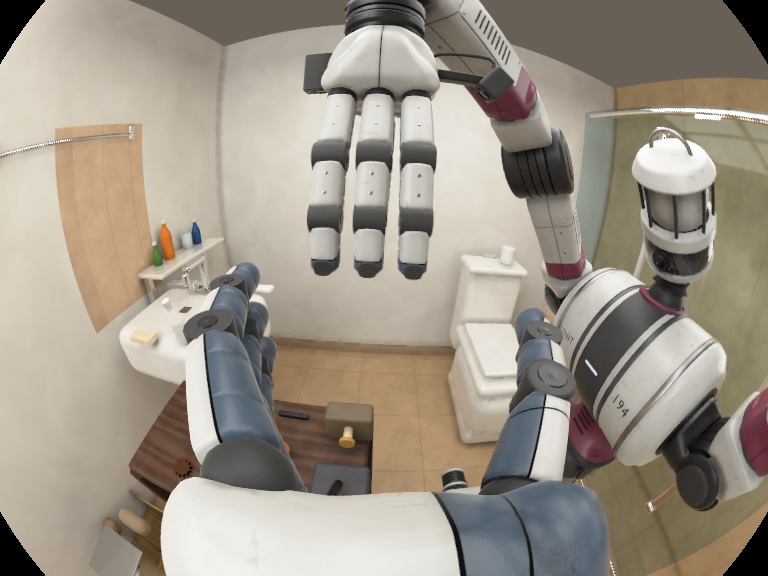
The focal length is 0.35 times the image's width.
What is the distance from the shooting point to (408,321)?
2136 mm

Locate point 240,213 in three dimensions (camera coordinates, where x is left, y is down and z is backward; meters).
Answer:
(1.074, -0.558, -1.756)

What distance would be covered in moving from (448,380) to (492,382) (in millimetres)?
691

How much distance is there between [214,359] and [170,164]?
174.7cm

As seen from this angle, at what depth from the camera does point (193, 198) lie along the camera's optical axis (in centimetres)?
137.9

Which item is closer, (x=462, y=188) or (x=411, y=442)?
(x=411, y=442)

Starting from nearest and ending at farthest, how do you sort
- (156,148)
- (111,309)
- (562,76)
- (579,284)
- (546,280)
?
(579,284)
(546,280)
(111,309)
(156,148)
(562,76)

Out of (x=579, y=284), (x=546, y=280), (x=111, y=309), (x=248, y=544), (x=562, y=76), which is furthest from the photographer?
(x=562, y=76)

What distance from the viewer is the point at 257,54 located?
122.3cm

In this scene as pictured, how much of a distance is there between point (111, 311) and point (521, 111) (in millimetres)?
1567

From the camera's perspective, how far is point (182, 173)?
1.217 metres

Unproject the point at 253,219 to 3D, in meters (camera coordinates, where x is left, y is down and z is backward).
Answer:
(0.966, -0.507, -1.779)

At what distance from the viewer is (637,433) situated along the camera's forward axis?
7.34 inches

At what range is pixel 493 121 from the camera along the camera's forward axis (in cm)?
26.7

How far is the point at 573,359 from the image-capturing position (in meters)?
0.355

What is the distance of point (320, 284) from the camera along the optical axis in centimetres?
200.4

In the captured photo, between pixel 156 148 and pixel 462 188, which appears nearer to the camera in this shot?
pixel 156 148

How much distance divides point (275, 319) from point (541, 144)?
225.1 cm

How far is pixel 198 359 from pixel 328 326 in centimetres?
217.9

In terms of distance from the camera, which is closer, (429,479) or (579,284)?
(579,284)

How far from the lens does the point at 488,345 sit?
4.891ft

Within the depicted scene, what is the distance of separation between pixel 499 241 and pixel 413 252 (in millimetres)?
1917

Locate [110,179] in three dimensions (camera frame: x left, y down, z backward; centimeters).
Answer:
(124.9, -49.6, -68.7)
